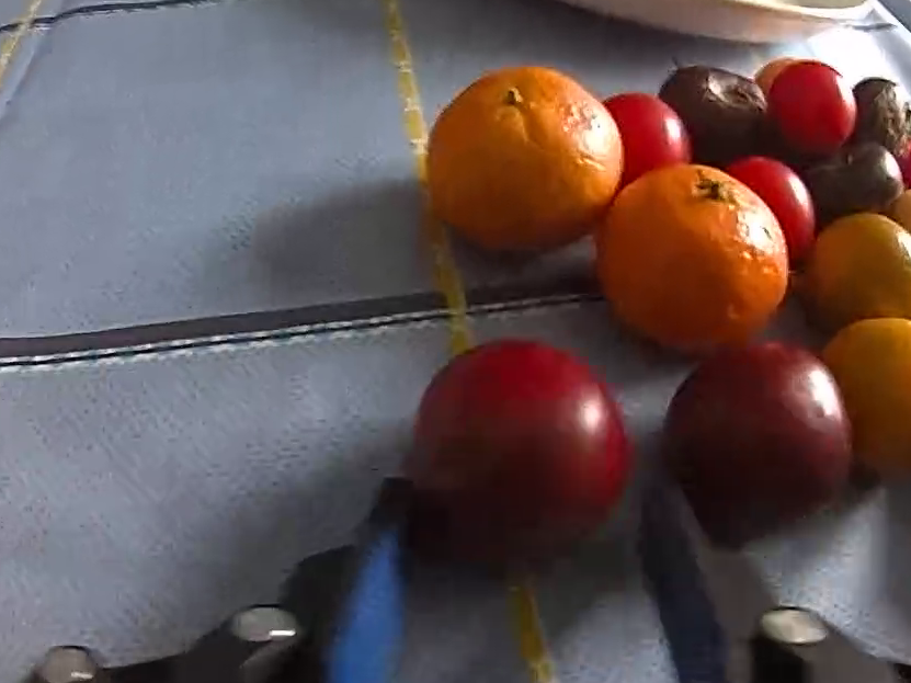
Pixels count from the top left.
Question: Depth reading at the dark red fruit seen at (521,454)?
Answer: Roughly 0.101 meters.

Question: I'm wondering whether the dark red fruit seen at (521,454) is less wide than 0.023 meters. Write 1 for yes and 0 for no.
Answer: 0

